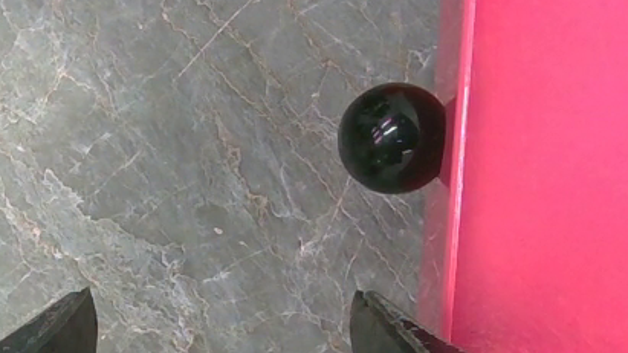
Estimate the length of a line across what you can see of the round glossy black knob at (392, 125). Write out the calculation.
True size ≈ 2.9 cm
Edges: (385, 193), (397, 84)
Size in pixels = sqrt((397 - 385)^2 + (193 - 84)^2) = 110 px
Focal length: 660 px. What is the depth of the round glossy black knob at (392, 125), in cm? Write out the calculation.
Distance = focal length * true size / size in pixels = 660 * 2.9 / 110 = 17.4 cm
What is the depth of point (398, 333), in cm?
11.2
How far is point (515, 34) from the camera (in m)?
0.19
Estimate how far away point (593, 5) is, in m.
0.19
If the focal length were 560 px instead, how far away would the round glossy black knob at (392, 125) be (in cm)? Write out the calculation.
Distance = focal length * true size / size in pixels = 560 * 2.9 / 110 = 14.8 cm
